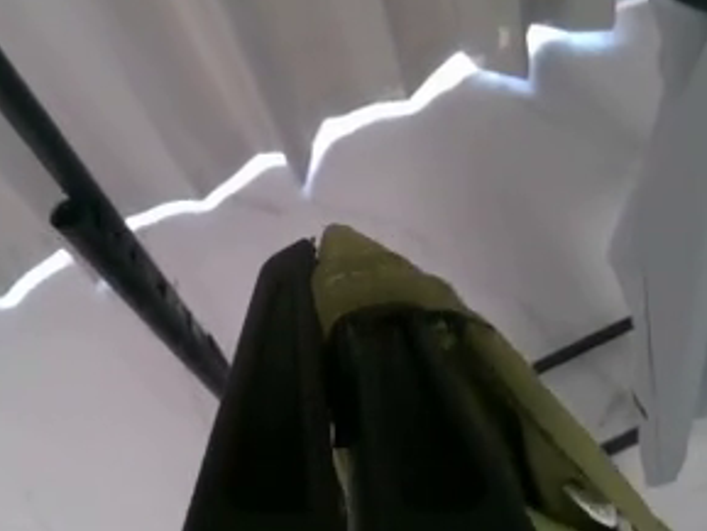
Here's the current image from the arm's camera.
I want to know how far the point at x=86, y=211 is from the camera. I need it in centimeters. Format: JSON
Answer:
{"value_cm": 50.0}
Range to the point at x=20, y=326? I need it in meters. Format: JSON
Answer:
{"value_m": 1.402}
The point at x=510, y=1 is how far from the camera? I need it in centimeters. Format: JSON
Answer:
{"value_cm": 131.4}
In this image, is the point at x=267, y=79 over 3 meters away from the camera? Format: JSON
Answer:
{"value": false}
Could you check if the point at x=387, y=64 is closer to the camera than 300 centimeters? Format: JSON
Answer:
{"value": true}
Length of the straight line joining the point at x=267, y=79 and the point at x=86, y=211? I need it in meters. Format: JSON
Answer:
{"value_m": 0.844}
